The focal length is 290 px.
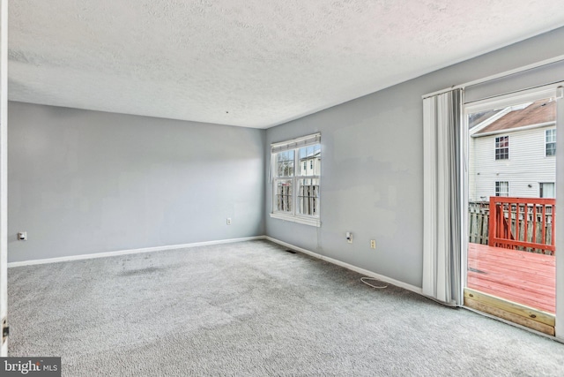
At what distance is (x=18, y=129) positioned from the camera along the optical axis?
4.35 metres

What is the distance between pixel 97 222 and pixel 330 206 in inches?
153

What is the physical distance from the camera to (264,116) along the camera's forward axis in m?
5.22

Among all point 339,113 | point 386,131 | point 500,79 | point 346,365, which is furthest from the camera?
point 339,113

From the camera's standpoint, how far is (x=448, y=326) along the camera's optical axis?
8.21ft

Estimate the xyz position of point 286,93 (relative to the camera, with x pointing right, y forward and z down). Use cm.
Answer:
(7, 389, -128)

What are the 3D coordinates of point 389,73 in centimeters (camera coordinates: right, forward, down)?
(119, 320, -127)

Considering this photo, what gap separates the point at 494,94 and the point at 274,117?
136 inches

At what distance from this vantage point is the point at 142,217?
5184 mm

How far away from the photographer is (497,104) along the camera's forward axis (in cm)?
263

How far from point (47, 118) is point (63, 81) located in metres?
1.47

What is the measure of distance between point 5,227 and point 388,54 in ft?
9.74

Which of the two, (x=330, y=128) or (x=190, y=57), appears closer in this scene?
(x=190, y=57)

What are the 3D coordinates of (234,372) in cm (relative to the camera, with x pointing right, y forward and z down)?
(-31, 191, 121)

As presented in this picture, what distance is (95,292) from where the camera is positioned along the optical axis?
3285 millimetres

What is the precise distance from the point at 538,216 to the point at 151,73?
514cm

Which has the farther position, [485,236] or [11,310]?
[485,236]

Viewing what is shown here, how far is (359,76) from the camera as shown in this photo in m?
3.28

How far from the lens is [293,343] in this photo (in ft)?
7.39

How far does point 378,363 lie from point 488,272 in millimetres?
2357

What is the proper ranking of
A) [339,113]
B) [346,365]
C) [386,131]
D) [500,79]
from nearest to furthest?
[346,365] < [500,79] < [386,131] < [339,113]

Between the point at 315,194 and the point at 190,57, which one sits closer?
the point at 190,57

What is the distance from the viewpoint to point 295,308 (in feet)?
9.43
